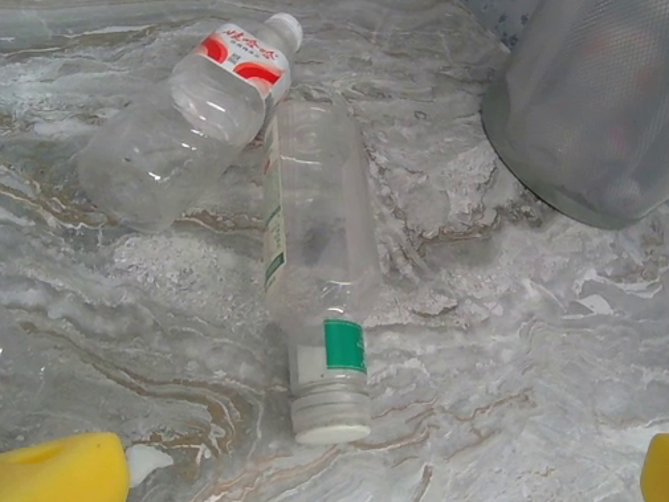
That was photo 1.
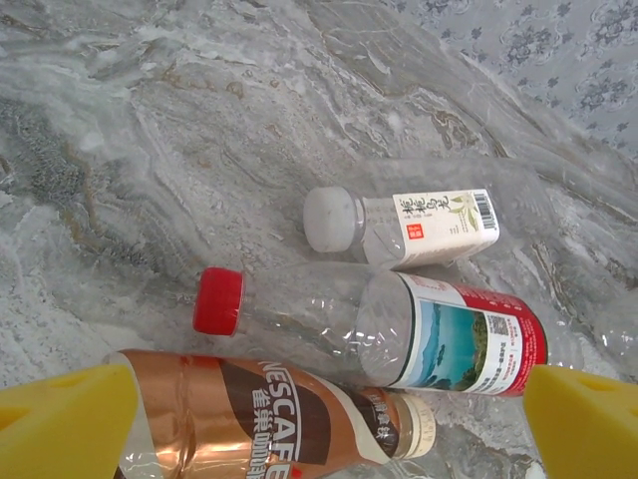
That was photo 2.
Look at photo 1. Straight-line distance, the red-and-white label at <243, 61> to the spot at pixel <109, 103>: 3.9 inches.
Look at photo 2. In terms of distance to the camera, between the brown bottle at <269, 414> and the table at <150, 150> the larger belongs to the table.
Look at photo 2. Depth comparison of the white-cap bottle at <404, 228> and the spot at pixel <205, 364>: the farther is the white-cap bottle at <404, 228>.
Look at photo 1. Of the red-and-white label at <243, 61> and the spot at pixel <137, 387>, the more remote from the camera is the red-and-white label at <243, 61>.
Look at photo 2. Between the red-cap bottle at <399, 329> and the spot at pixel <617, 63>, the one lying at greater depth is the spot at pixel <617, 63>.
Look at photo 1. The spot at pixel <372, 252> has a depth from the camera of 11.7 inches.
